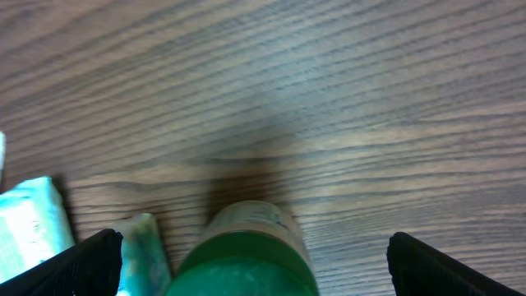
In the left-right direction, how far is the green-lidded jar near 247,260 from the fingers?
Left 0.4 cm.

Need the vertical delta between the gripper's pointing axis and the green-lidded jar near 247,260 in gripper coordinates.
Down 0.7 cm.

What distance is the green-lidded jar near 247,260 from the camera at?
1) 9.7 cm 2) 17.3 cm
1

